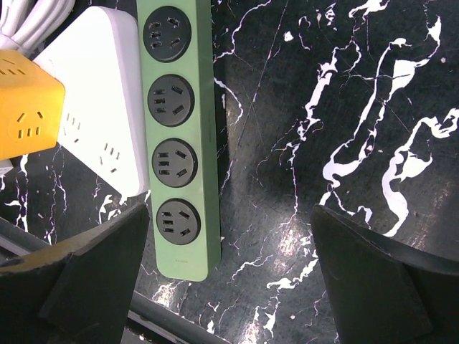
Hand placement for shoving the yellow plug away from the gripper: left or right side of it, from the camera's view?

right

Which way does the green power strip @ column 174, row 26 slide in the picture if it's pulled away from the yellow plug, left or right?

right

To bring the green power strip @ column 174, row 26 horizontally closer to the white power strip @ column 93, row 57, is moving it leftward in the image the wrong way?

no

Which of the green power strip @ column 174, row 26 or the yellow plug survives longer if the picture is cropped downward from its top?

the yellow plug

If this picture were rotated 90 degrees clockwise, which of the yellow plug or the green power strip @ column 174, row 26 would be further left?

the yellow plug

